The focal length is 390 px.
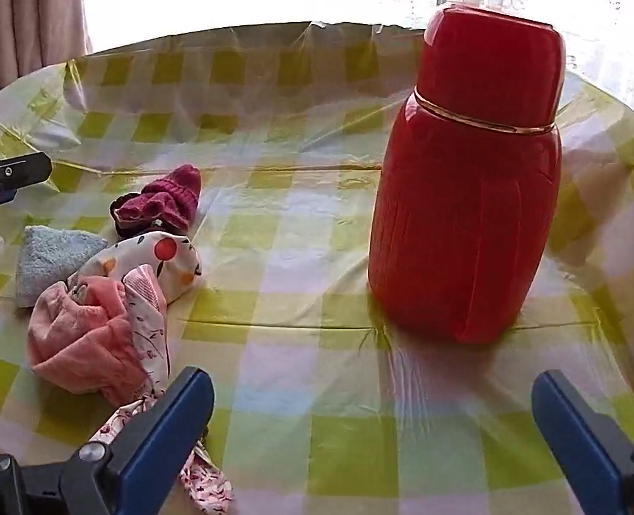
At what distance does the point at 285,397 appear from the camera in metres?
0.257

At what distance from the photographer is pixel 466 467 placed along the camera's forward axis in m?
0.206

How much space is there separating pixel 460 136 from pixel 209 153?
41.9 cm

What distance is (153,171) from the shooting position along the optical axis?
514 mm

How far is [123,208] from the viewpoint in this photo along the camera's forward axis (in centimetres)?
36.9

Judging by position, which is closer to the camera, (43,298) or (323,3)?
(43,298)

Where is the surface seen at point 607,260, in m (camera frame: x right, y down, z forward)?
(0.253, 0.002, 0.273)

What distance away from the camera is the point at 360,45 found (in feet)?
1.721

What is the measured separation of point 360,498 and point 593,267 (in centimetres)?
28.2

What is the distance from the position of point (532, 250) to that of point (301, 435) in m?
0.191

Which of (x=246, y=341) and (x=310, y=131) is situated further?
(x=310, y=131)

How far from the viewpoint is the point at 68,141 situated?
0.520m

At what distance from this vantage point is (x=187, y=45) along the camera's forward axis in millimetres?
554

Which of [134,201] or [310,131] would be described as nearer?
[134,201]

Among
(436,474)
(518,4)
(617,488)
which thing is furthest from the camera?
(518,4)

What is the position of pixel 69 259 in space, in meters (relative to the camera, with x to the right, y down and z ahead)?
(-0.260, 0.001, 0.347)

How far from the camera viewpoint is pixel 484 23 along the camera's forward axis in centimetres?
16.7

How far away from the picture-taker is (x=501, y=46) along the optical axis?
0.167 metres

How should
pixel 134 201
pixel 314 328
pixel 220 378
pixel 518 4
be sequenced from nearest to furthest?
pixel 220 378
pixel 314 328
pixel 134 201
pixel 518 4

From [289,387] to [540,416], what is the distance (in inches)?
7.59

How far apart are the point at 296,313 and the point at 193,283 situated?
0.104 meters

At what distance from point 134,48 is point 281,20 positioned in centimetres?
26.8

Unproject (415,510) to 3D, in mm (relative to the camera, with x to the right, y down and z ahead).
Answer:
(53, 150, 190)
